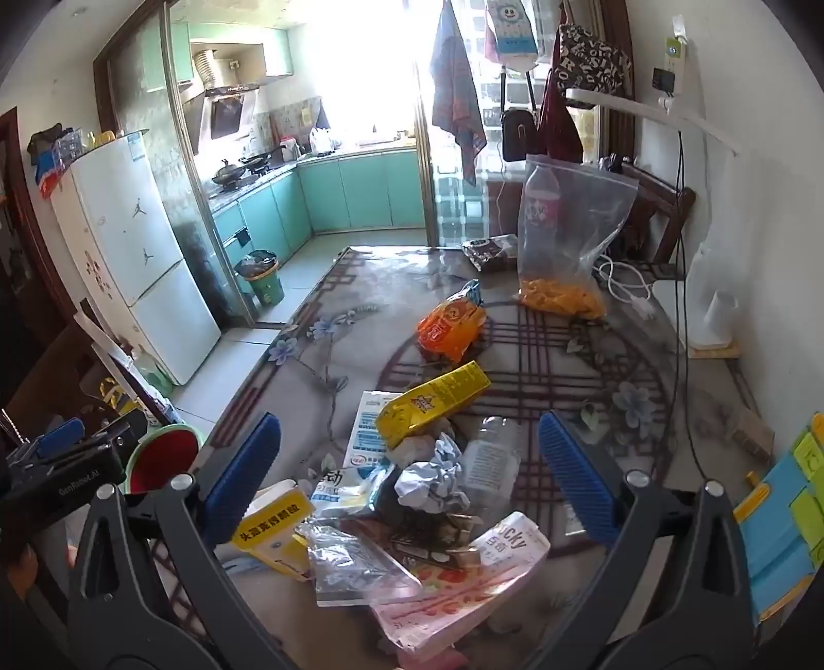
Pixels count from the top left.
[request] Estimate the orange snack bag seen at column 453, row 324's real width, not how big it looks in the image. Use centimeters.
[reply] 7.6 cm
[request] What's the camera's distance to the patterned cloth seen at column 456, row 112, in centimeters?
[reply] 85.6 cm
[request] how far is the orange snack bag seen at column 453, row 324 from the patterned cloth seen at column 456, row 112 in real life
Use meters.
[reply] 0.793 m
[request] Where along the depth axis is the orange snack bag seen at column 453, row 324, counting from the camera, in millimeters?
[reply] 462 mm
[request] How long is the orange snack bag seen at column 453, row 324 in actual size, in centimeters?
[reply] 10.9 cm
